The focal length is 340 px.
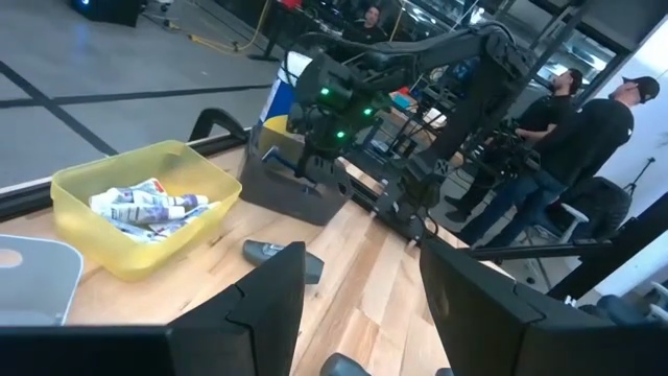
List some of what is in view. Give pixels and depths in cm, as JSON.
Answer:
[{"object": "table", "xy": [355, 282], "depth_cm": 53.9}]

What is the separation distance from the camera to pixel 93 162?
1.224ft

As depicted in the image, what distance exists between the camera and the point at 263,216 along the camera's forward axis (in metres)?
0.55

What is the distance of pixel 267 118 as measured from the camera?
0.66 m

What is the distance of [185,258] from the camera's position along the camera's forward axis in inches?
16.10

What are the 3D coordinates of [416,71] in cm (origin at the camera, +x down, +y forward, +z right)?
(-18.1, 51.1, 12.2)

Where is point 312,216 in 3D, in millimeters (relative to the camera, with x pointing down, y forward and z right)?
(45, 595, -42)

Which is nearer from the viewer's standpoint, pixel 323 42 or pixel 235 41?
pixel 323 42

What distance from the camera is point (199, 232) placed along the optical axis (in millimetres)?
423

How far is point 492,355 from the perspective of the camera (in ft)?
0.22

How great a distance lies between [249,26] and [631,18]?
4.67 metres

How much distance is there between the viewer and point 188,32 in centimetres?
391.3

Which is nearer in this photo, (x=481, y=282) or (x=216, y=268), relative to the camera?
(x=481, y=282)

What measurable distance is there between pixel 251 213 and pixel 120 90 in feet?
7.56

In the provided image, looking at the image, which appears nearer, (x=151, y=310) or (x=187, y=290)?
(x=151, y=310)

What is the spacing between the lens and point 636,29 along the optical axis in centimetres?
367.4

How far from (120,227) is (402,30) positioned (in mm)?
4387

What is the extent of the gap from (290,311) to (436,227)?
778mm
